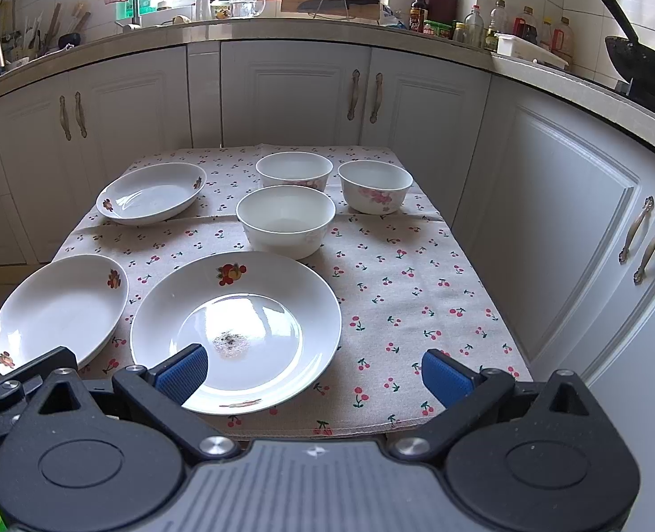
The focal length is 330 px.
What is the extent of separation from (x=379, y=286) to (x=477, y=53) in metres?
0.757

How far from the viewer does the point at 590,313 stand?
0.517 meters

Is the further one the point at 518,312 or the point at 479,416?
the point at 518,312

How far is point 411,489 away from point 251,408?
17.9 cm

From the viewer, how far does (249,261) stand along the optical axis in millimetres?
332

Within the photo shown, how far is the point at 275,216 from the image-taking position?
16.02 inches

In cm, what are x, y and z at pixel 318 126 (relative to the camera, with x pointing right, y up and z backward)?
(-2.3, 37.5, -84.1)

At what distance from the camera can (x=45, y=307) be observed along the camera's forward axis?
0.908 feet

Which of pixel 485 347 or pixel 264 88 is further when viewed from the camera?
pixel 264 88

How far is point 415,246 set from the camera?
0.414m

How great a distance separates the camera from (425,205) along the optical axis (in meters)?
0.508

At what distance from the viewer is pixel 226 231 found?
415 mm

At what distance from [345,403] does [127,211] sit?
419 millimetres

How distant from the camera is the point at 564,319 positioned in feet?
1.954

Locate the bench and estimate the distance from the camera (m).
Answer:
(417, 279), 0.364 m

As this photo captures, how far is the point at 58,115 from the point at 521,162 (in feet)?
4.213

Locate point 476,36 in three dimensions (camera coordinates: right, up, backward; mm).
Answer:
(510, 774, -847)

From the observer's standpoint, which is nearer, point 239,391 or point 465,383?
point 465,383
